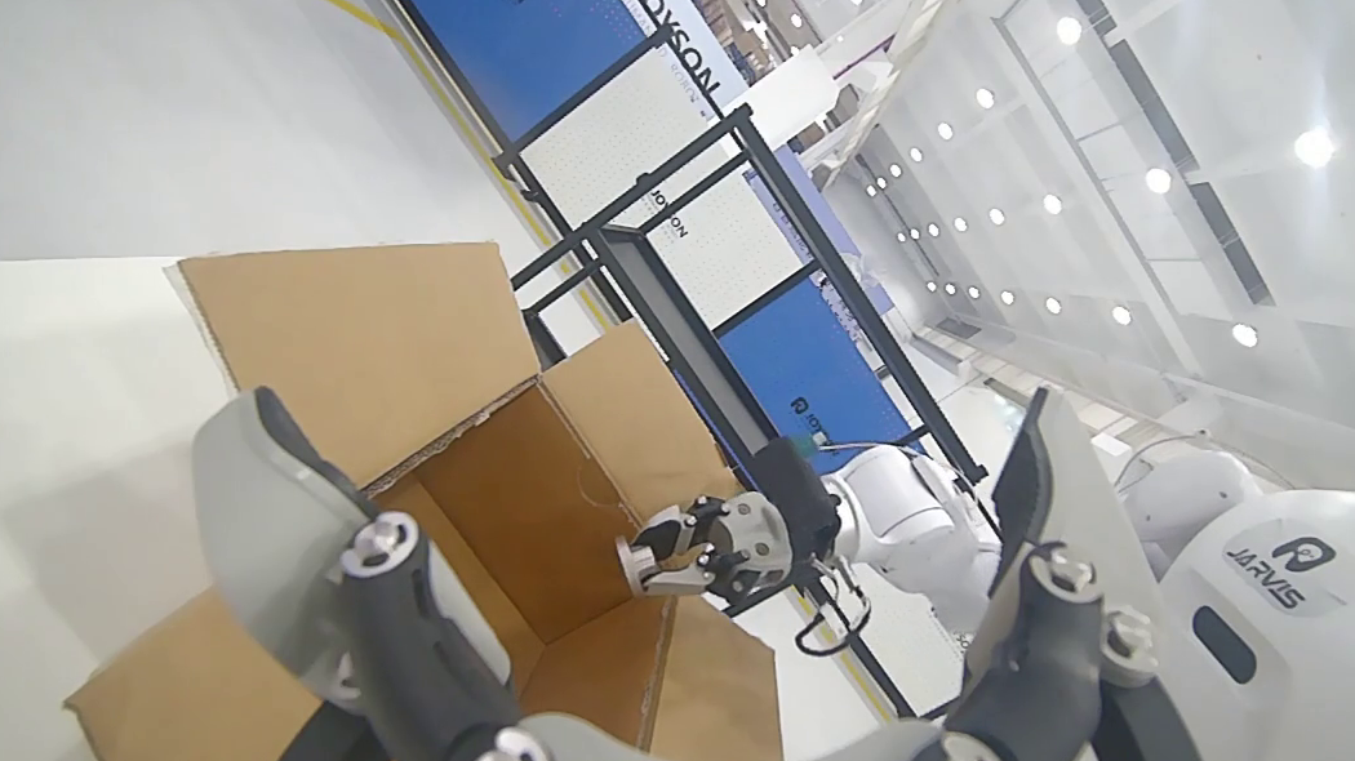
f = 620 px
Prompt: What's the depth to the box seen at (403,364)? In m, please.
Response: Roughly 0.345 m.

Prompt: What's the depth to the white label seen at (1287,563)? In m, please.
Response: Roughly 0.387 m.

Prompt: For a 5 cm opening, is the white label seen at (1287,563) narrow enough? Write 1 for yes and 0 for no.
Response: 0

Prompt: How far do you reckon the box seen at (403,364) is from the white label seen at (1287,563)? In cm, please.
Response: Somewhere around 56.8 cm.

